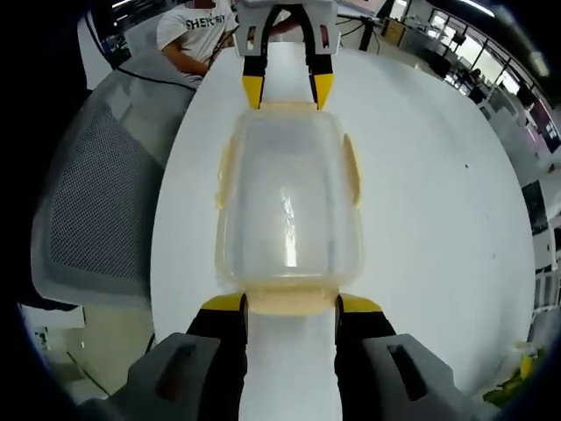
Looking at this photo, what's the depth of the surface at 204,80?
319 millimetres
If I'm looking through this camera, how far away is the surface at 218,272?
189 millimetres
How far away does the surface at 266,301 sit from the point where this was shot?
113 millimetres
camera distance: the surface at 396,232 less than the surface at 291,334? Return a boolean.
False
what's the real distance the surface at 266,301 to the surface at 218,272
98 millimetres
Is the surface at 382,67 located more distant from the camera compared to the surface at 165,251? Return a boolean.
True
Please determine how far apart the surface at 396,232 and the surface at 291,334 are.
177 millimetres
